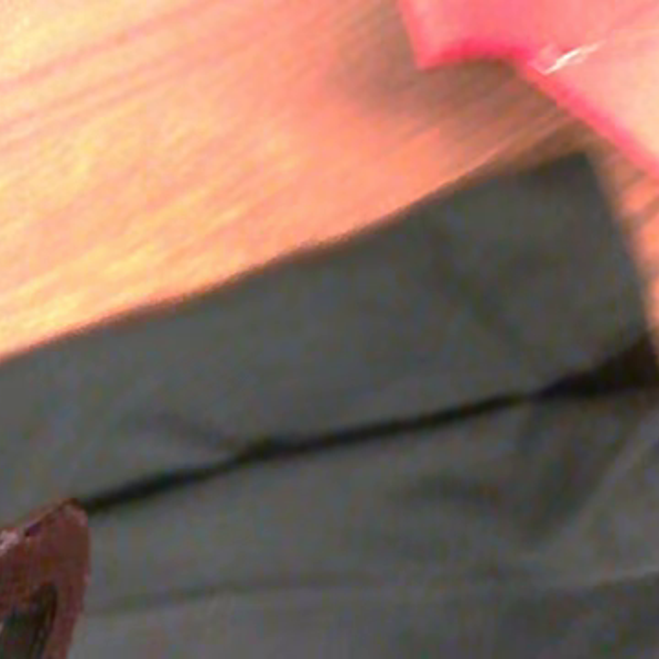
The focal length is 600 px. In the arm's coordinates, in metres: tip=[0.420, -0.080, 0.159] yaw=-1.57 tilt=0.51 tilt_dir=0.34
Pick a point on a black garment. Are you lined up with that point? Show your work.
Black garment: pixel (370, 451)
Going straight down, the gripper lands at: (446, 426)
Gap right in the picture ≈ -0.034 m
Gap up in the picture ≈ -0.012 m
Picture right, in the arm's axes = (cos(yaw), sin(yaw)) = (cos(-1.57), sin(-1.57)) = (0.001, -1.000)
Picture up, in the arm's axes = (-sin(yaw), cos(yaw)) = (1.000, 0.001)
Move = gap right · picture right + gap up · picture up = -0.034 · (0.001, -1.000) + (-0.012) · (1.000, 0.001) = (-0.012, 0.034) m
New position = tip + move = (0.420, -0.080) + (-0.012, 0.034) = (0.408, -0.046) m
Length of the move = √((-0.012)² + 0.034²) = 0.036 m
Lined up (within 0.02 m)? 0.036 ≥ 0.02, so no
